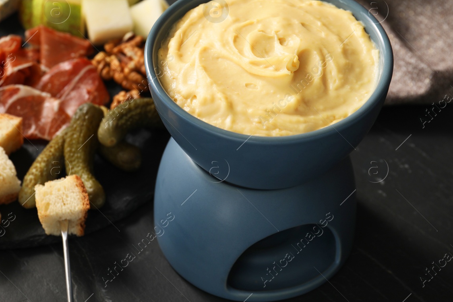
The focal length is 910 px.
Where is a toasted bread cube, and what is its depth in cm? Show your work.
Location: (62, 205)
Edges: (59, 179), (70, 233)
Apparent size = √((70 − 59)² + (233 − 179)²) = 55 px
True size ≈ 3.0 cm
Distance = focal length × true size / apparent size = 910 × 3.0 / 55 = 49.6 cm
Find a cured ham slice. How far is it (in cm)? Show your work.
Location: (57, 45)
Edges: (26, 38), (92, 53)
Apparent size = √((92 − 26)² + (53 − 38)²) = 68 px
True size ≈ 4.3 cm
Distance = focal length × true size / apparent size = 910 × 4.3 / 68 = 57.5 cm
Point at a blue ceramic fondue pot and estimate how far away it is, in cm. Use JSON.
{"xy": [290, 148], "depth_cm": 39.8}
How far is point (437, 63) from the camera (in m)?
0.544
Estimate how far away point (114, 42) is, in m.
0.587
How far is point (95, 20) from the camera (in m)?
0.584
